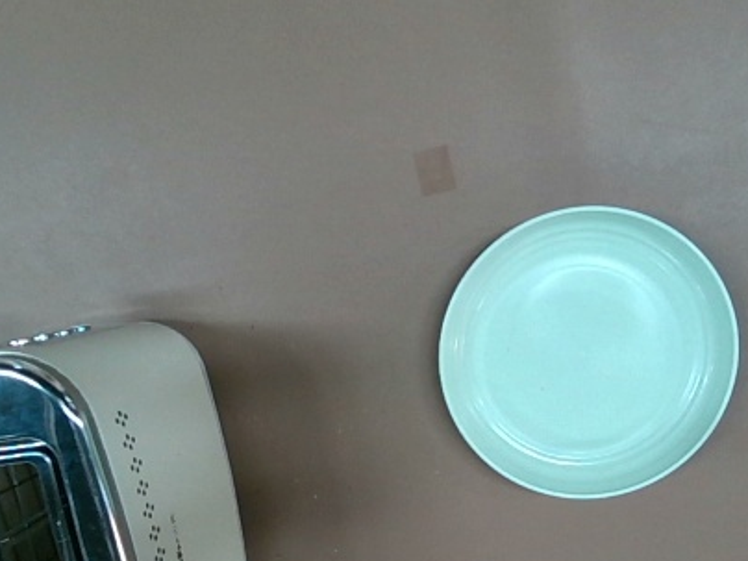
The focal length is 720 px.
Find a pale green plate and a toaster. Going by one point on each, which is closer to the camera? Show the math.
Pale green plate: at (587, 350), depth ~ 49.8 cm
Toaster: at (163, 510), depth ~ 40.7 cm
Compare the depths: 40.7 < 49.8
Closer: toaster
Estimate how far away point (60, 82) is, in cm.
49.1
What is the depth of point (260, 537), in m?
0.550
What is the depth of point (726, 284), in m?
0.491
